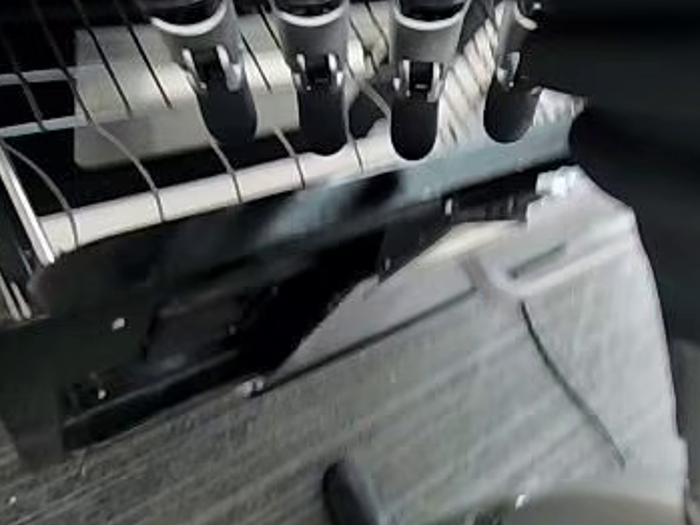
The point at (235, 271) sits 19.3 cm from the camera.
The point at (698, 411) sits 11.5 cm from the camera.
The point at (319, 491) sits 74.6 cm from the camera.
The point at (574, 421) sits 91.1 cm from the camera.
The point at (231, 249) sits 18.7 cm from the camera.
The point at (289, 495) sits 73.2 cm from the camera.
